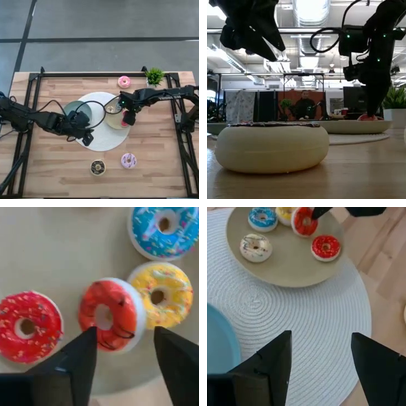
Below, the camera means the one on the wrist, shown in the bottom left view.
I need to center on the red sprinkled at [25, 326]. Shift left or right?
left
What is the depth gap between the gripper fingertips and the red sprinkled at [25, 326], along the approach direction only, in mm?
17 mm
